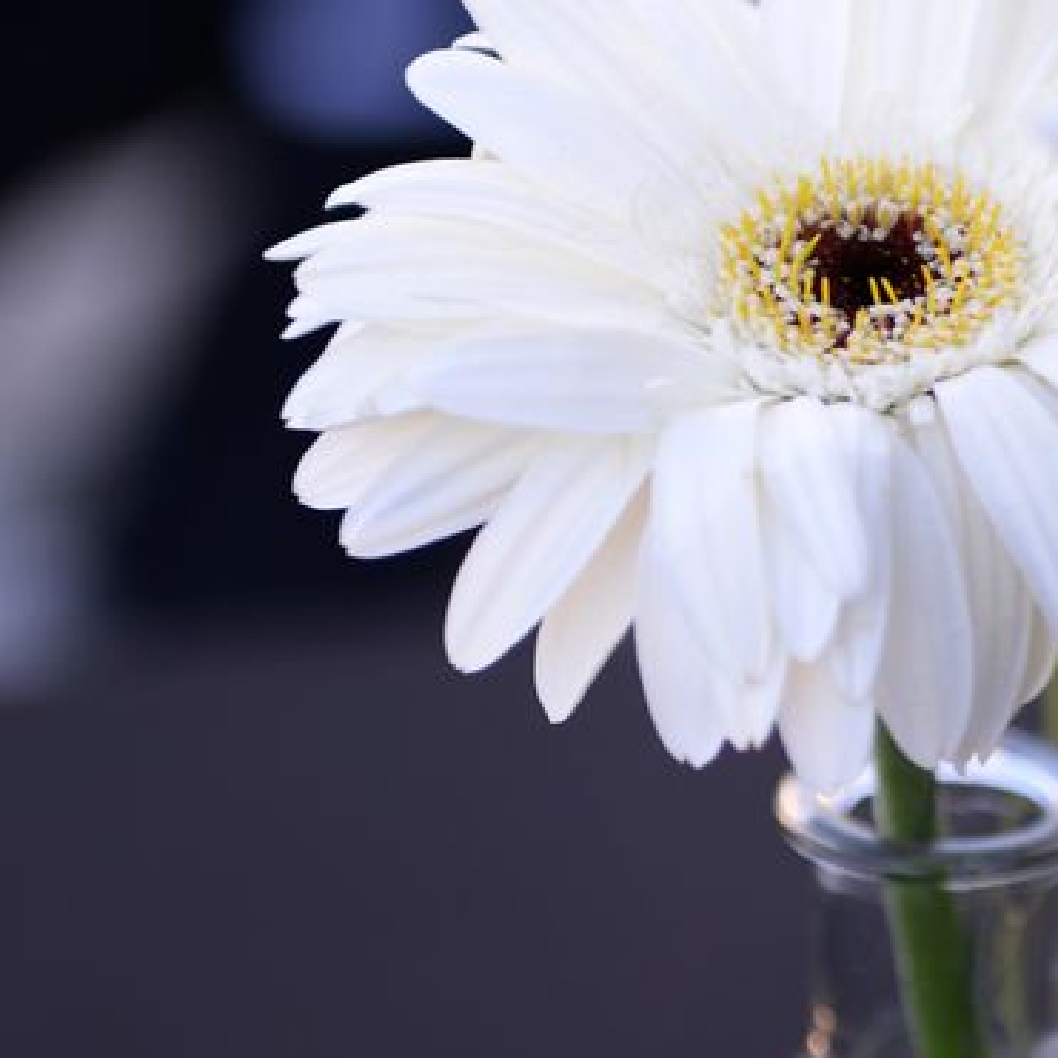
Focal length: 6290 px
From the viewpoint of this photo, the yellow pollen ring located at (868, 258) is 504 millimeters away.
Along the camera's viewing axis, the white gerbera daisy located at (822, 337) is 489 millimeters out.
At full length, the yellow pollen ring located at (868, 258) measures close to 24 millimeters.
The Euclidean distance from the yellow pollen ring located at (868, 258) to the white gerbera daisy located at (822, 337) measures 17 millimeters.
